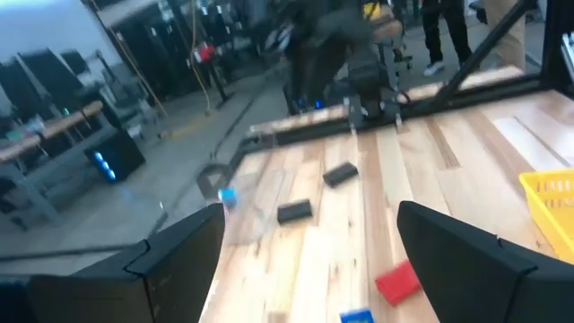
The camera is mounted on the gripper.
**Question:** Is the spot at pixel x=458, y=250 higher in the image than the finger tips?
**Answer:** no

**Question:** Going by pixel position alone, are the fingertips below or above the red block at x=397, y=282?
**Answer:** above

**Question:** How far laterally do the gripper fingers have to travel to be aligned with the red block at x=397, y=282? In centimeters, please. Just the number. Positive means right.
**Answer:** +11.7

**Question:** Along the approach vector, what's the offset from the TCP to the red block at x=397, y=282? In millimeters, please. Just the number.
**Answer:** 176

